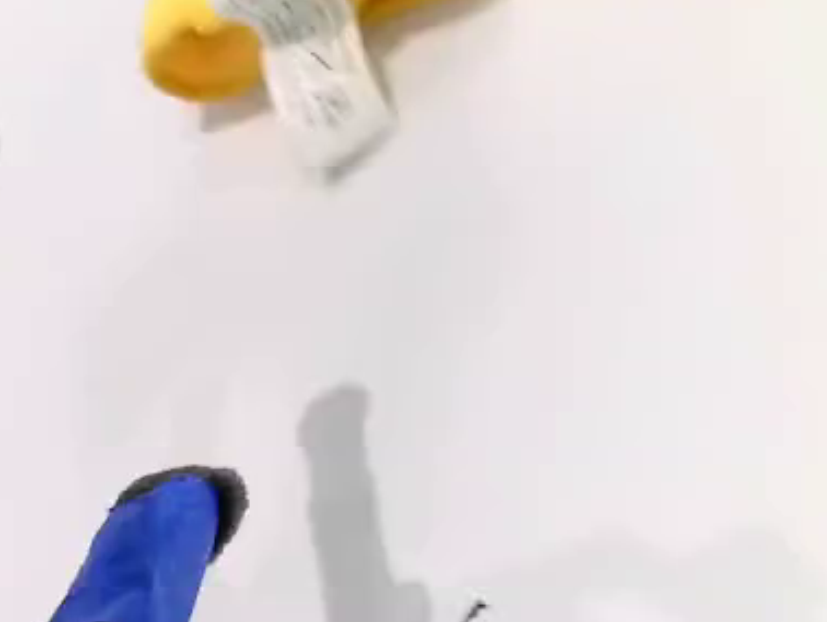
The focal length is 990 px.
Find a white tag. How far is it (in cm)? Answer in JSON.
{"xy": [322, 86], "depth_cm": 20.8}
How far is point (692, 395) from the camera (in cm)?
15.3
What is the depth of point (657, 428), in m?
0.16
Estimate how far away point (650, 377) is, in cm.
15.8
